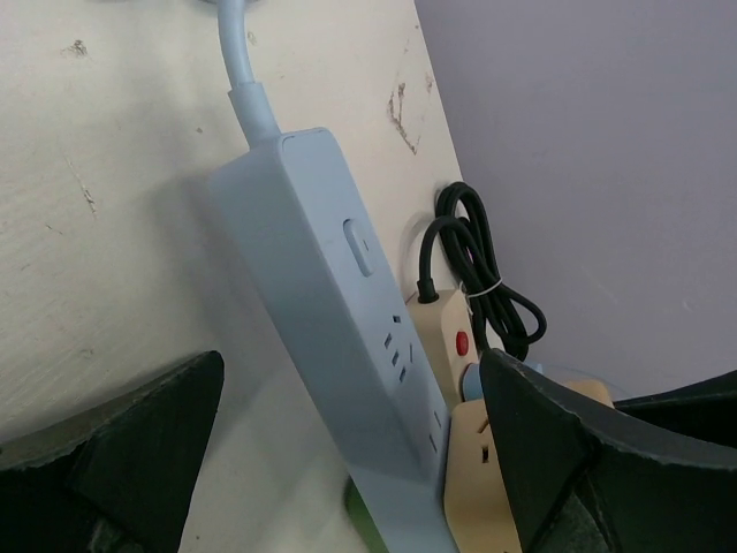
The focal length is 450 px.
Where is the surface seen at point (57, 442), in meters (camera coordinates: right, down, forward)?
(-0.055, 0.028, 0.077)

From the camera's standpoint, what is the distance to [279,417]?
0.176 meters

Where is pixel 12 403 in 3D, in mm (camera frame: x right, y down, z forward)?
(-84, 28, 102)

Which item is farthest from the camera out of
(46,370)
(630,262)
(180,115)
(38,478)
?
(630,262)

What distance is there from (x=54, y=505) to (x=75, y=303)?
6.3 centimetres

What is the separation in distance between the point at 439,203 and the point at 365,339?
228mm

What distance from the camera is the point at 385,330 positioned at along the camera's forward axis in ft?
0.450

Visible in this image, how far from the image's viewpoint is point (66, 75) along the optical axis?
11.9 cm

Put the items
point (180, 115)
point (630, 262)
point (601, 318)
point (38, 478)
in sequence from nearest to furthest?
point (38, 478), point (180, 115), point (630, 262), point (601, 318)

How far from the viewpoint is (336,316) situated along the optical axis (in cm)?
12.1

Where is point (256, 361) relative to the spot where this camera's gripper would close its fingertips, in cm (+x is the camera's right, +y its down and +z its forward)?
(-3.7, 0.6, 2.0)

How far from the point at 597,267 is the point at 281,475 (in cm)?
40.1

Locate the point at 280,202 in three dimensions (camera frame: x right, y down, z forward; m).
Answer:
(-0.024, -0.020, 0.113)

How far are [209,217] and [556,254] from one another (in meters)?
0.400

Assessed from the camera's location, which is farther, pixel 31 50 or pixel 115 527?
pixel 31 50

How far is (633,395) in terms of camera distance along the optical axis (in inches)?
20.69

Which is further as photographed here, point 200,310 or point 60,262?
point 200,310

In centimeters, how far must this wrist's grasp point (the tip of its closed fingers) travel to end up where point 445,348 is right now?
12.0

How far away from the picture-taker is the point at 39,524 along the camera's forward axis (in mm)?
64

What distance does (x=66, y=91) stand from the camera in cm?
11.8

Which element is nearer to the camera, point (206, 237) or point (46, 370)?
point (46, 370)

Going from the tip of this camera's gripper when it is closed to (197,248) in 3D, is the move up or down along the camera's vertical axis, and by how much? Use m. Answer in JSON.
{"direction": "up", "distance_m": 0.035}

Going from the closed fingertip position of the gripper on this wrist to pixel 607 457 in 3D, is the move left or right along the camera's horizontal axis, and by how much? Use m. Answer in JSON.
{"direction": "right", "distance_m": 0.046}

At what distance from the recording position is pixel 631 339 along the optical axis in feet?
1.607

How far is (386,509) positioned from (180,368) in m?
0.078

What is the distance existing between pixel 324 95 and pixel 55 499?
0.201 metres

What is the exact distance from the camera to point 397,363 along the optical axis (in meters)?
0.139
